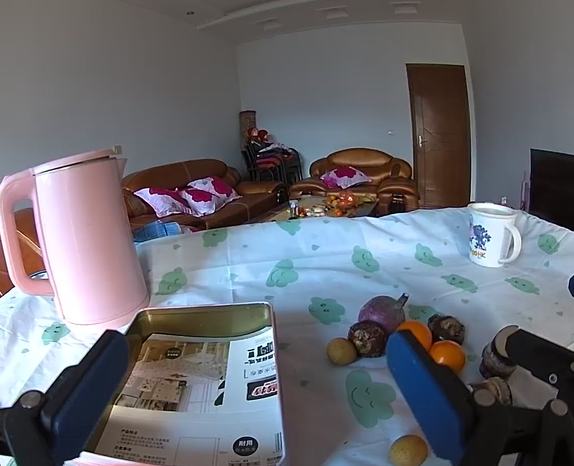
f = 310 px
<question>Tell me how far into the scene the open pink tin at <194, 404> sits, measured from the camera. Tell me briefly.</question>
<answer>About 0.23 m.</answer>
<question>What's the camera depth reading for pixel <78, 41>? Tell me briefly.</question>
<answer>Estimated at 1.97 m.</answer>
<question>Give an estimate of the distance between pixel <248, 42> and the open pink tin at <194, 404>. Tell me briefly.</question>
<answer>5.26 m or so.</answer>
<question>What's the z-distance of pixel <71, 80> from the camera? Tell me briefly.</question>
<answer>Depth: 2.00 m.</answer>
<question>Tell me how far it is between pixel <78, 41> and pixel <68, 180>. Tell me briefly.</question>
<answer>Looks like 2.89 m.</answer>
